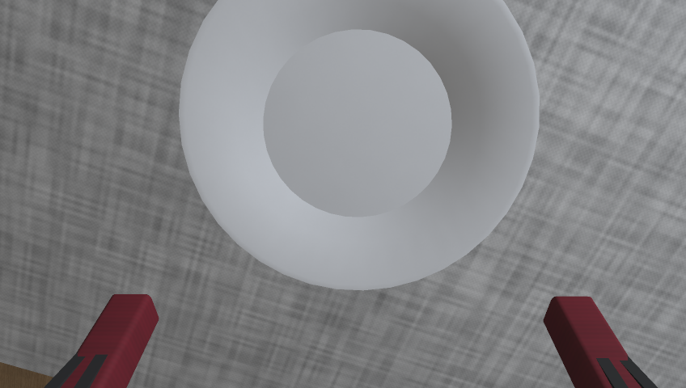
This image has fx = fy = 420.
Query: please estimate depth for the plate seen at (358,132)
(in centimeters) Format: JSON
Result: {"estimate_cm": 20.6}
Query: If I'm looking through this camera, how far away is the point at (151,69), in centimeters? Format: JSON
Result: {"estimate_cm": 20.3}
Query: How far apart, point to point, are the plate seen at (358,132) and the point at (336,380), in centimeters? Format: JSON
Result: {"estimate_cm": 16.0}
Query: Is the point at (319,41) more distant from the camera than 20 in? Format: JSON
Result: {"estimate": false}
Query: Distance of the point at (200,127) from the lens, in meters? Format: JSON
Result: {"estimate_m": 0.196}
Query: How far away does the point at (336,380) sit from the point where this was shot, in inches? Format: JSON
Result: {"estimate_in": 10.4}
